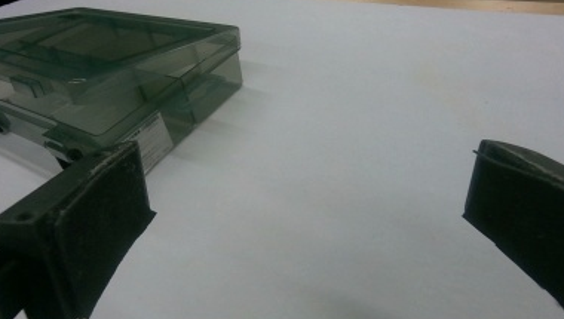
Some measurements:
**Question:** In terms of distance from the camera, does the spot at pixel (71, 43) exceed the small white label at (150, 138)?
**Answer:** yes

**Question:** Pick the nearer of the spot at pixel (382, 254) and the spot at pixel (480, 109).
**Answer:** Weighing the spot at pixel (382, 254) against the spot at pixel (480, 109) for camera distance, the nearer is the spot at pixel (382, 254).

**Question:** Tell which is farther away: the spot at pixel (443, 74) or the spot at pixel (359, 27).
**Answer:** Of the spot at pixel (443, 74) and the spot at pixel (359, 27), the one sitting further away is the spot at pixel (359, 27).

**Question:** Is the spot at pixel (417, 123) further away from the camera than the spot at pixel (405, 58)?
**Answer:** no

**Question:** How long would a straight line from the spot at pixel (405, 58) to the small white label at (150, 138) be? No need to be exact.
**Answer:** The estimated distance from the small white label at (150, 138) to the spot at pixel (405, 58) is 22 cm.

